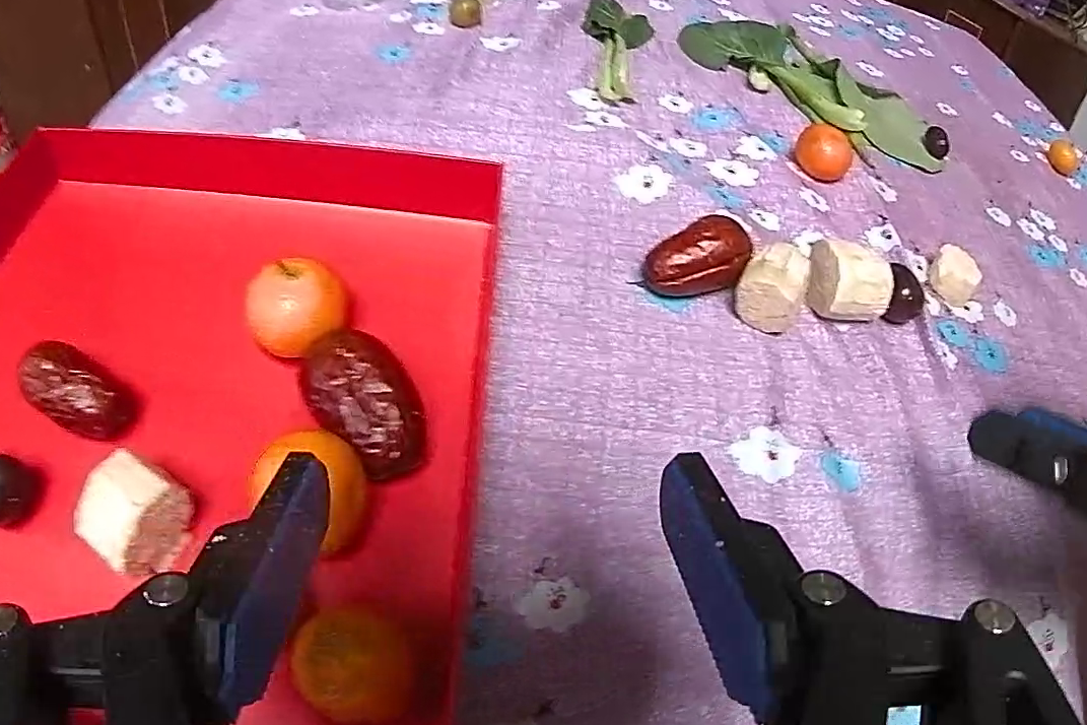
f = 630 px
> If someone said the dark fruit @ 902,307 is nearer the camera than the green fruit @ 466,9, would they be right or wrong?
Right.
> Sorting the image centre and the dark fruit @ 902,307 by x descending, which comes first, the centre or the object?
The object.
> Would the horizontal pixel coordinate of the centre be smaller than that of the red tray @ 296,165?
No.
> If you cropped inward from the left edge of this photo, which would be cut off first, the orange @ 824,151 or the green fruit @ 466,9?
The green fruit.
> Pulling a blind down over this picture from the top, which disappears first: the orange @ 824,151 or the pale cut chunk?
The orange.
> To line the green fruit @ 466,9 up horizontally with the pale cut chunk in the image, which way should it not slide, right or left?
Right.
